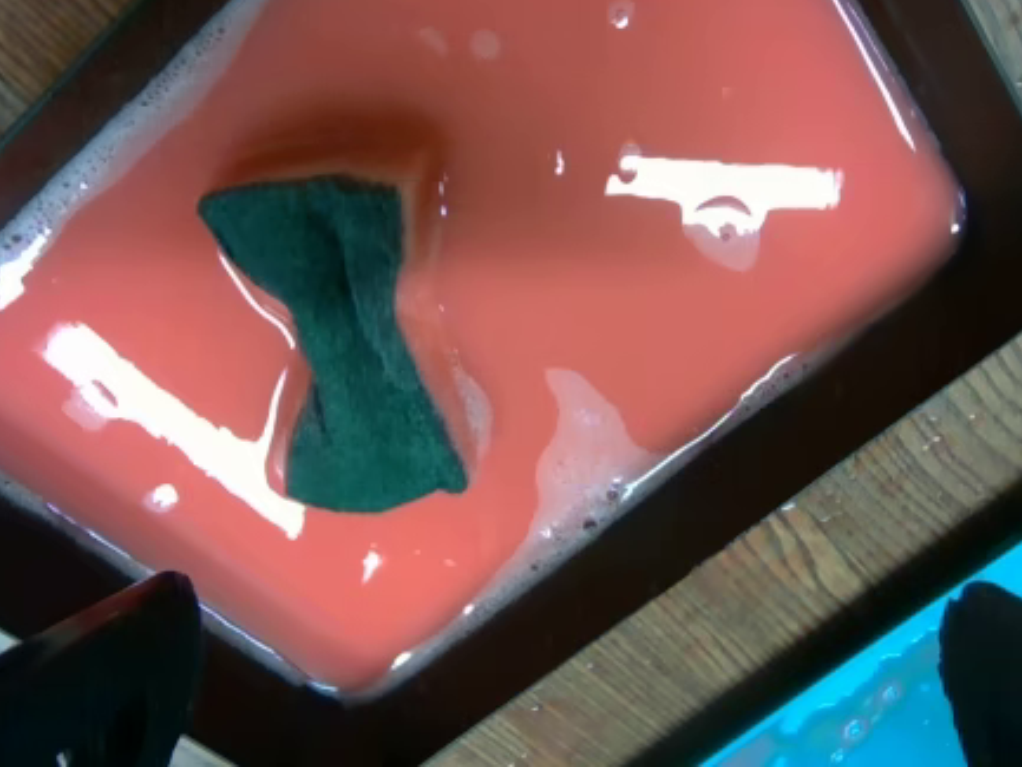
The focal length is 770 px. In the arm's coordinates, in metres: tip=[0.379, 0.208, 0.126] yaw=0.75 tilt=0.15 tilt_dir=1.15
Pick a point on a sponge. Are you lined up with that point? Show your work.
Sponge: pixel (305, 232)
Spot straight below the gripper: (507, 291)
Error right in the picture ~ -0.046 m
Error up in the picture ~ 0.024 m
Picture right, in the arm's axes = (cos(yaw), sin(yaw)) = (cos(0.75), sin(0.75)) = (0.732, 0.682)
Picture up, in the arm's axes = (-sin(yaw), cos(yaw)) = (-0.682, 0.732)
Move = error right * picture right + error up * picture up = -0.046 * (0.732, 0.682) + 0.024 * (-0.682, 0.732) = (-0.050, -0.014) m
Goal = tip + move = (0.379, 0.208) + (-0.050, -0.014) = (0.329, 0.194) m
Distance to move = sqrt((-0.050)**2 + (-0.014)**2) = 0.052 m
Lined up (within 0.02 m)? 0.052 >= 0.02, so no
